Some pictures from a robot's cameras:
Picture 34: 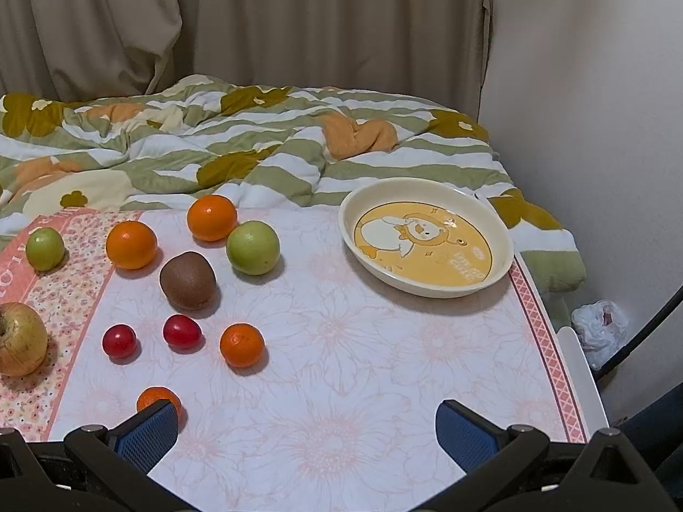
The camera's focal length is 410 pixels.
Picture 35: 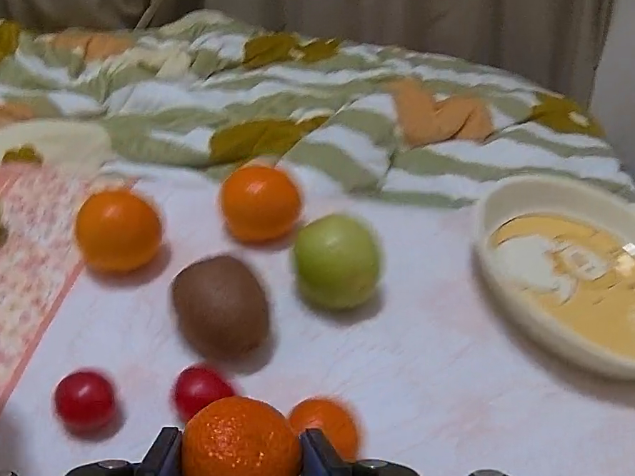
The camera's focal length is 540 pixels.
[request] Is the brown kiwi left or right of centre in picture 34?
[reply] left
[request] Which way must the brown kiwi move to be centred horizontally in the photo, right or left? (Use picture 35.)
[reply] right
